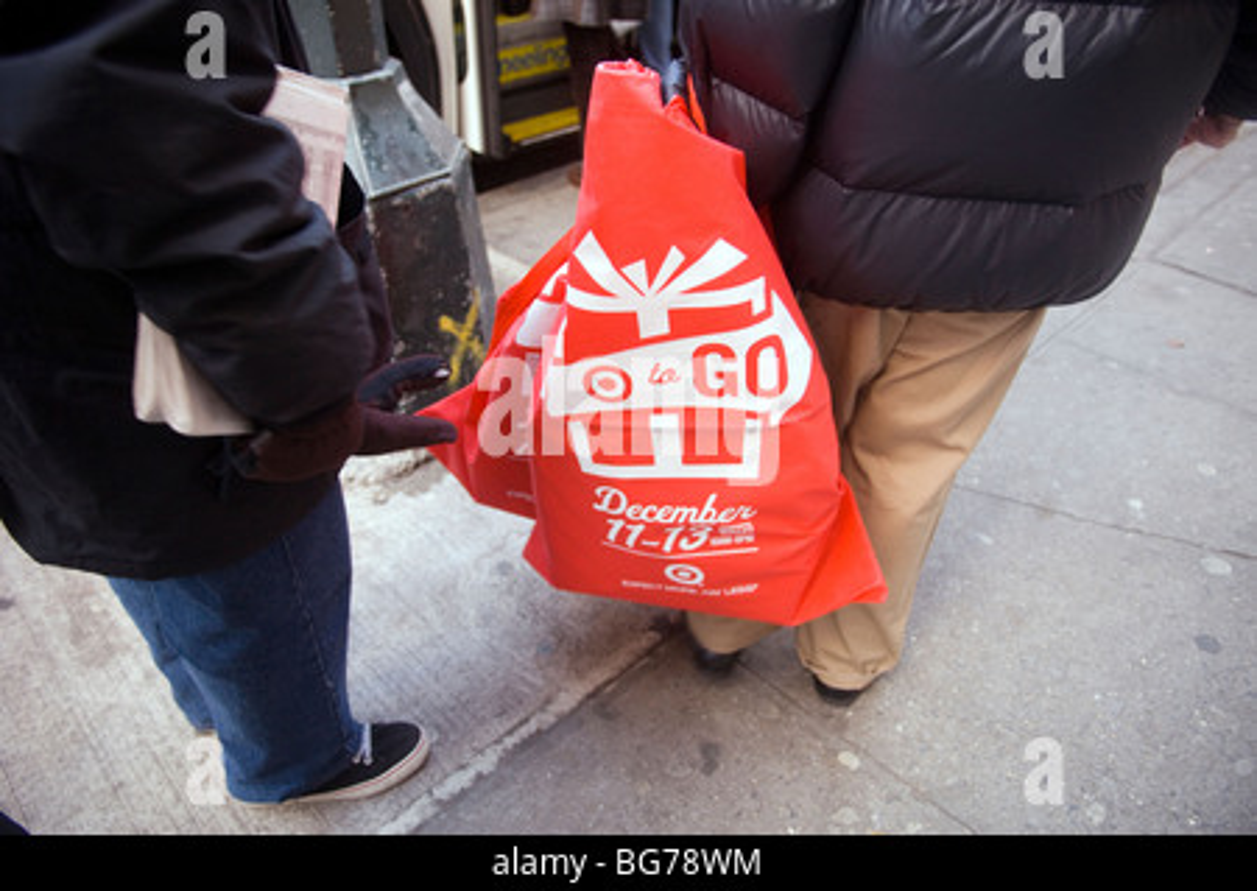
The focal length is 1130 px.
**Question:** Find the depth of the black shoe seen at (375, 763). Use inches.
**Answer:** 64 in

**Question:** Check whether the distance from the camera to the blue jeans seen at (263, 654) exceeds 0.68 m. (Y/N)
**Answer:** Y

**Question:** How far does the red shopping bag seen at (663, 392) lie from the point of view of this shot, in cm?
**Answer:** 133 cm

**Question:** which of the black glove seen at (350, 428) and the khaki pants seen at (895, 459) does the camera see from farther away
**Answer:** the khaki pants

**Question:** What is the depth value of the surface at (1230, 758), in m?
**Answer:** 1.71 m

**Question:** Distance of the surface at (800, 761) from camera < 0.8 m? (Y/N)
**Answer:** N

